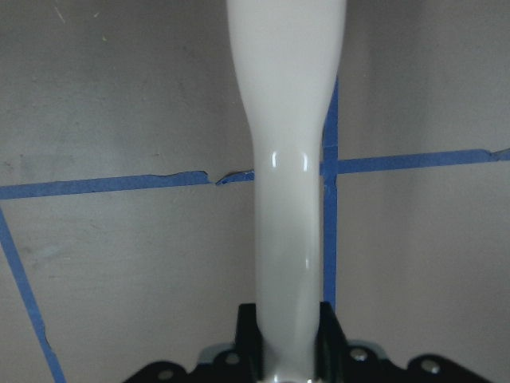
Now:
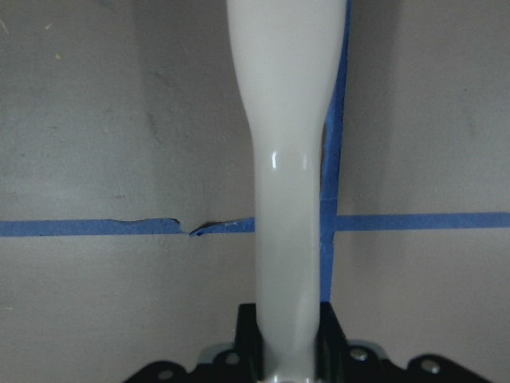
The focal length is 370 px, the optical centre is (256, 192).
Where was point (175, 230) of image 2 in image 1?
[204, 180]
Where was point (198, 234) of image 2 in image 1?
[223, 182]
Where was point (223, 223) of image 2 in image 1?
[243, 172]
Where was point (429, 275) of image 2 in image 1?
[419, 209]
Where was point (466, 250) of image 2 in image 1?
[450, 185]
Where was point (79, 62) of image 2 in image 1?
[121, 42]
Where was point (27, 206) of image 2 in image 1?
[81, 167]
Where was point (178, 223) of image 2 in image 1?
[206, 174]
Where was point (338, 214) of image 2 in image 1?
[339, 159]
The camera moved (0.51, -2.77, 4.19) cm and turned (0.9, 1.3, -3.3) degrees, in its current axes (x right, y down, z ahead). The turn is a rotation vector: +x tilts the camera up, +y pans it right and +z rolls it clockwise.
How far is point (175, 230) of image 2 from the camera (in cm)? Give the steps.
Match in image 1: (204, 180)
Lens distortion: small
Without the rotation = (204, 180) rotated by (-0.9, -1.3, 3.3) degrees = (196, 183)
Shift in y = 183 - 230 = -47 px
Pixels from centre = 183 - 192 = -9 px
Depth = (focal length * move down - pixels from centre * move ahead) / shift = (370 * (-2.77) - (-9) * 4.19) / (-47) = (-1024.9 - (-37.71)) / (-47) = -987.19 / (-47) = 21.0 cm
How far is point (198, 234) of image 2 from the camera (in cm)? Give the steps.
Match in image 1: (223, 182)
Lens distortion: small
Without the rotation = (223, 182) rotated by (-0.9, -1.3, 3.3) degrees = (215, 186)
Shift in y = 186 - 234 = -48 px
Pixels from centre = 186 - 192 = -6 px
Depth = (focal length * move down - pixels from centre * move ahead) / shift = (370 * (-2.77) - (-6) * 4.19) / (-48) = (-1024.9 - (-25.14)) / (-48) = -999.76 / (-48) = 20.8 cm
